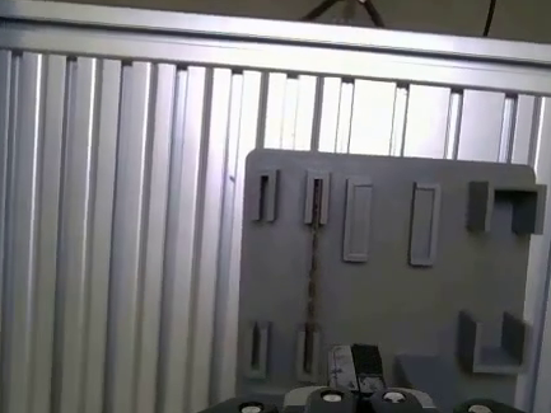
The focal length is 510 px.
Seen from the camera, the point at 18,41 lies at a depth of 14.8 inches.
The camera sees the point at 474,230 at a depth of 13.7 inches.
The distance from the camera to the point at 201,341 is 14.7 inches.
